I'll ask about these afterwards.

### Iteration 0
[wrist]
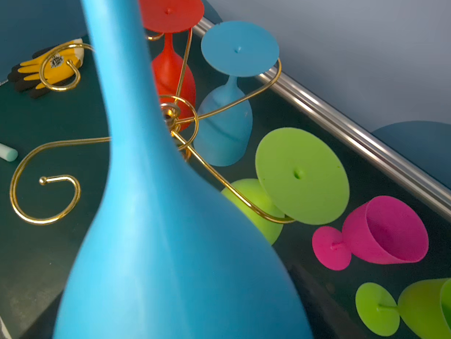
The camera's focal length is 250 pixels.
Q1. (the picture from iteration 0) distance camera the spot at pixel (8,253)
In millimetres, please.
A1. 418mm.


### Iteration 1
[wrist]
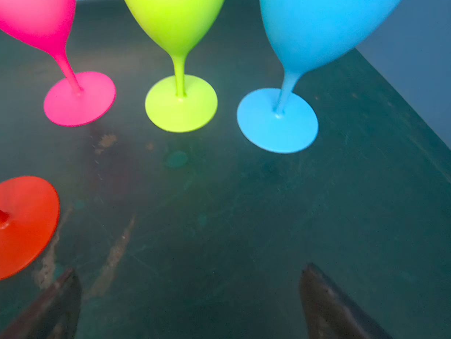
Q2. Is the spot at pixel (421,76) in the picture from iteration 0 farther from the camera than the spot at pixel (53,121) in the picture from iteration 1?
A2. Yep.

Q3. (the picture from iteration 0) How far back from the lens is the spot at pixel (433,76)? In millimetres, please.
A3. 452mm.

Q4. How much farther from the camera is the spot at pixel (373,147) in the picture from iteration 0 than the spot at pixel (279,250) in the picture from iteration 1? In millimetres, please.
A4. 374mm.

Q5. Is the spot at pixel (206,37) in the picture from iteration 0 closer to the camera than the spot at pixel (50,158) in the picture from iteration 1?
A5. Nope.

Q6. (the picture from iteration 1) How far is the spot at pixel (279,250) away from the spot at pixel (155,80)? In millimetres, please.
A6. 199mm.

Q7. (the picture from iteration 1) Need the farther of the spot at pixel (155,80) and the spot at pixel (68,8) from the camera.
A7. The spot at pixel (155,80).

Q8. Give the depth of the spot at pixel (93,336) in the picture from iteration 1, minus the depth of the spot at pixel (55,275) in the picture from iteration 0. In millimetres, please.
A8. -275mm.

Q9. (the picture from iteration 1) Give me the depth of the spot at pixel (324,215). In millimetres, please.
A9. 203mm.

